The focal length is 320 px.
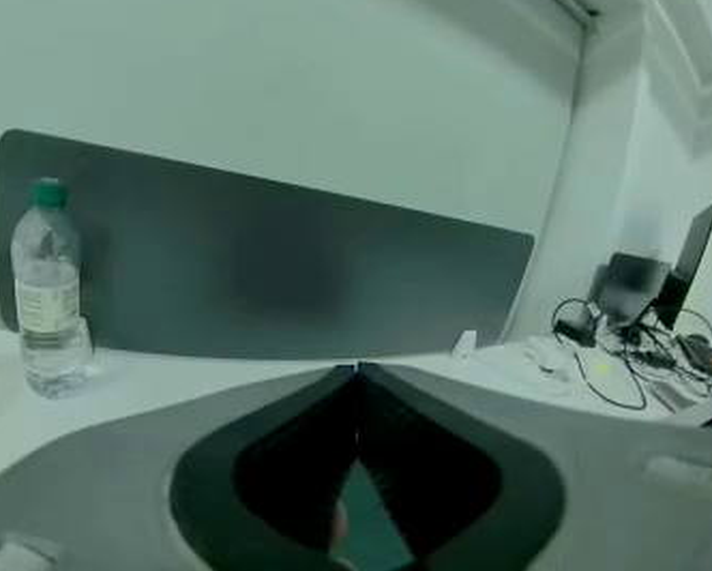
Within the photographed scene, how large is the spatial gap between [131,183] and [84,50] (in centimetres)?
39.2

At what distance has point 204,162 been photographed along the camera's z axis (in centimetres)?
54.8

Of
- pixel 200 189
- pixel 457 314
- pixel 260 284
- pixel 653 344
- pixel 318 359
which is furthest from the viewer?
pixel 653 344

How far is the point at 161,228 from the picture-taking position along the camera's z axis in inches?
12.82

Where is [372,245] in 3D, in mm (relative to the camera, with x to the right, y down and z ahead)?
(22, -54, 440)

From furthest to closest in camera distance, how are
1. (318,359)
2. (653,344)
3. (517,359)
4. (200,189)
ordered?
(653,344) → (517,359) → (318,359) → (200,189)

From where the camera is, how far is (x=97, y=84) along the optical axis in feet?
1.348

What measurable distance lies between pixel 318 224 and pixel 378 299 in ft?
0.508

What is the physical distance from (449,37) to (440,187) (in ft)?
1.252

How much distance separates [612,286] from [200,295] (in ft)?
3.560

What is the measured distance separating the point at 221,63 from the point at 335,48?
0.233 metres

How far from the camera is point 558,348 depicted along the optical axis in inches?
26.32

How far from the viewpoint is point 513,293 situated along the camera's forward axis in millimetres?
621

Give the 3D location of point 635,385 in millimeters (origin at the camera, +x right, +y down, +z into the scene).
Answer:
(632, 264, 618)

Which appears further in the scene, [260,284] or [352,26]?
[352,26]

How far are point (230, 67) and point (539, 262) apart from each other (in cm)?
107.6

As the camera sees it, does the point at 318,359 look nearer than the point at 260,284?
No

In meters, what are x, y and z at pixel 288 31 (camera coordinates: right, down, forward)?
(-0.137, -0.483, 0.492)

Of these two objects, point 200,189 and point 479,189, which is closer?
point 200,189

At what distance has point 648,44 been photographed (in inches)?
25.05

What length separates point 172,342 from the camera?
0.395m

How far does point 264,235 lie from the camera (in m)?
0.376

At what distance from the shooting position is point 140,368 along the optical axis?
0.371 metres
